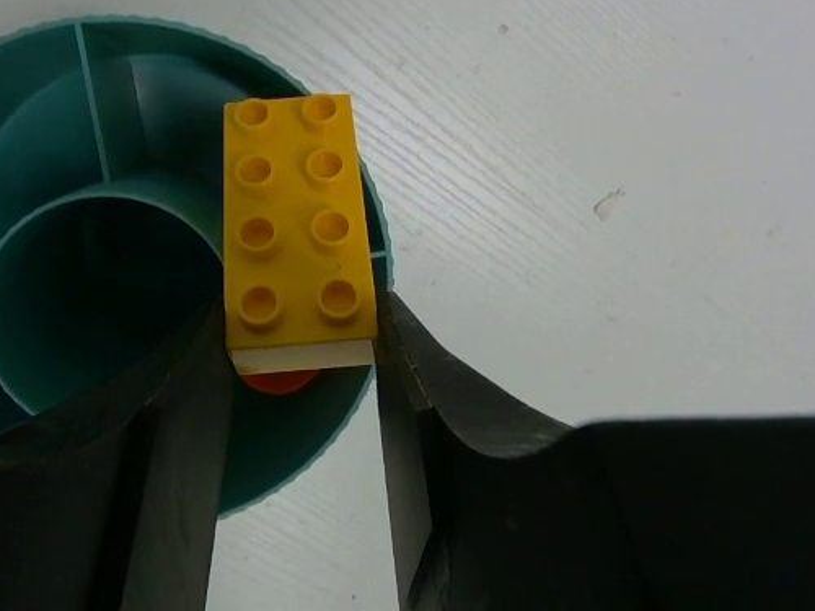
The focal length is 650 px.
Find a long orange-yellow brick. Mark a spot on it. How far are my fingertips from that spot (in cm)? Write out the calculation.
Where the fingertips would meet: at (306, 308), depth ≈ 14.9 cm
Long orange-yellow brick: at (297, 228), depth ≈ 14.3 cm
Forward = object depth − fingertip depth = 14.3 − 14.9 = -0.6 cm
Right of the fingertips ≈ -0.2 cm
Down from the fingertips ≈ -1.8 cm
Straight-line distance = √(forward² + right² + down²) = √((-0.6)² + (-0.2)² + (-1.8)²) = 1.9 cm
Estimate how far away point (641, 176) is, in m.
0.297
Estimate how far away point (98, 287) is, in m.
0.248
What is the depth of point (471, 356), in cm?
30.0
